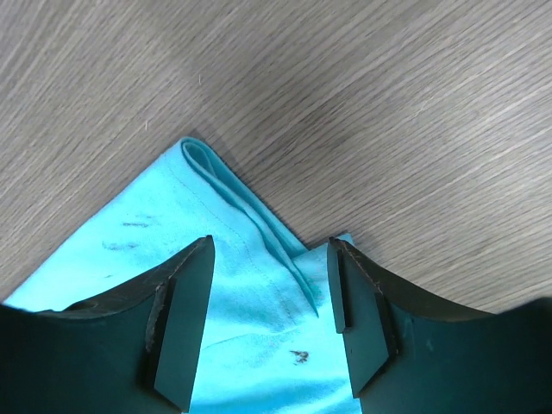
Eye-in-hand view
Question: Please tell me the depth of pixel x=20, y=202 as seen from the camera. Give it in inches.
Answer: 8.5 inches

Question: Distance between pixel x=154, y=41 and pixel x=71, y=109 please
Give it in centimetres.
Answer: 6.4 centimetres

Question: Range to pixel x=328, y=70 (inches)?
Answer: 5.9 inches

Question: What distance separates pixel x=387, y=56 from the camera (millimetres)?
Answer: 143 millimetres

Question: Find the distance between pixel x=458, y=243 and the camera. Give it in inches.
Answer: 6.4 inches

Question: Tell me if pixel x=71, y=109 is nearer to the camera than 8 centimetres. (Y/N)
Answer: N

